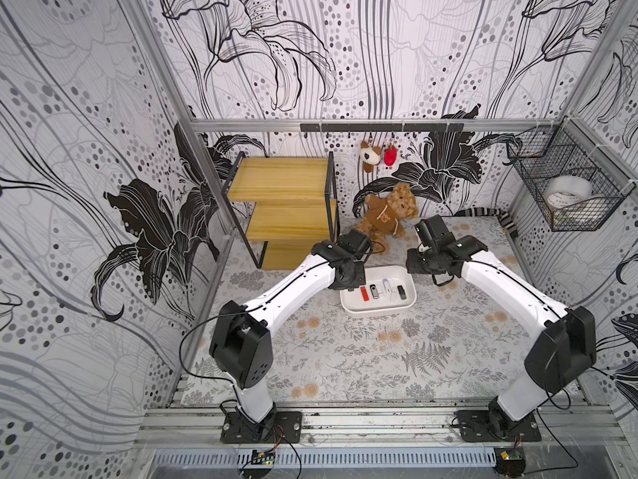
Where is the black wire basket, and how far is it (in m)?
(576, 185), 0.739 m
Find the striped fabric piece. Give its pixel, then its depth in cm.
(505, 216), 123.1 cm
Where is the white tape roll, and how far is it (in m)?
(565, 190), 0.735 m
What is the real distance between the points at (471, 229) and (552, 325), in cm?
80.2
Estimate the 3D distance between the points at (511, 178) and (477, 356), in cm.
68.6
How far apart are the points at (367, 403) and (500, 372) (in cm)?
39.3
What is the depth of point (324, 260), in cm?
57.8
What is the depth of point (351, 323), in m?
0.943
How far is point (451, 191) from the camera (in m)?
1.184
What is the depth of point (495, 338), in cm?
90.6
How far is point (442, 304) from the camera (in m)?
0.987
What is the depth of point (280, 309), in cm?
49.0
